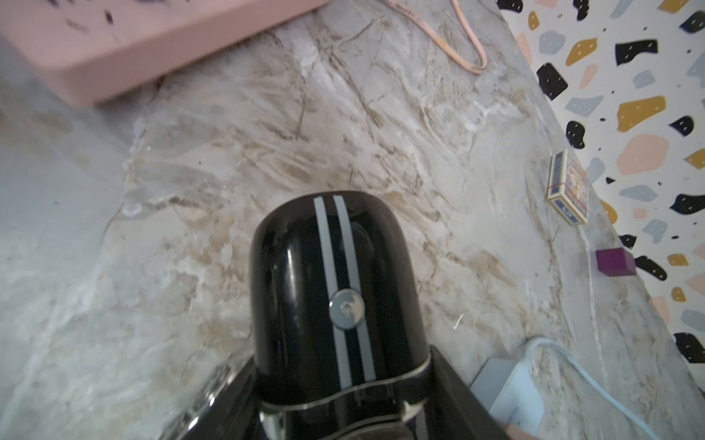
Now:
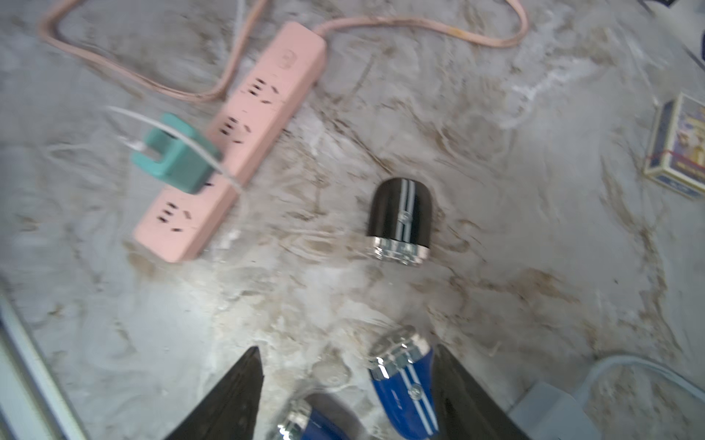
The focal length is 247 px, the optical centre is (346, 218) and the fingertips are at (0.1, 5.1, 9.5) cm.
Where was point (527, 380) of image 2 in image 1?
[481, 357]
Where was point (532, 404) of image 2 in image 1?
[490, 377]
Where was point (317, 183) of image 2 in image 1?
[302, 105]
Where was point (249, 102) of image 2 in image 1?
out of view
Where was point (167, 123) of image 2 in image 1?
out of view
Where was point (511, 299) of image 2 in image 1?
[471, 274]
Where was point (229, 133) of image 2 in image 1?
out of view
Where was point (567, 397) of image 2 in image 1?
[520, 366]
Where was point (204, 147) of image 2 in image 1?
out of view
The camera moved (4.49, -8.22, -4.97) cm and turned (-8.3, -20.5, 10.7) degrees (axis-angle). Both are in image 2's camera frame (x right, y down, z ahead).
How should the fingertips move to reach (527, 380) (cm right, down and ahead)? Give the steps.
In image 1: (481, 357)
Lens distortion: small
Corrected for the turn = (481, 357) rotated by (8.3, 20.5, -10.7) degrees = (644, 308)
Shift in x = 644 - 527 = 117 px
Pixels from centre = 644 - 346 = 298 px
Depth = (focal length * move right - pixels from centre * move ahead) / shift = (247 * 4.49 - 298 * (-4.97)) / 117 = (1109.03 - (-1481.06)) / 117 = 2590.09 / 117 = 22.1 cm
Right of the camera ≈ 16.2 cm
Down from the camera ≈ 13.6 cm
From the fingertips = (right, down, depth) - fingertips = (16.2, 13.6, 22.1) - (0.1, 5.1, 9.5) = (16.1, 8.5, 12.6) cm
Between the fingers? no
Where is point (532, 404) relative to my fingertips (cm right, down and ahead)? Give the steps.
In image 1: (490, 377)
Lens distortion: small
Corrected for the turn = (490, 377) rotated by (8.3, 20.5, -10.7) degrees = (661, 332)
Shift in x = 661 - 532 = 129 px
Pixels from centre = 661 - 346 = 315 px
Depth = (focal length * move right - pixels from centre * move ahead) / shift = (247 * 4.49 - 315 * (-4.97)) / 129 = (1109.03 - (-1565.55)) / 129 = 2674.58 / 129 = 20.7 cm
Right of the camera ≈ 15.6 cm
Down from the camera ≈ 14.6 cm
From the fingertips = (right, down, depth) - fingertips = (15.6, 14.6, 20.7) - (0.1, 5.1, 9.5) = (15.5, 9.5, 11.2) cm
Between the fingers? no
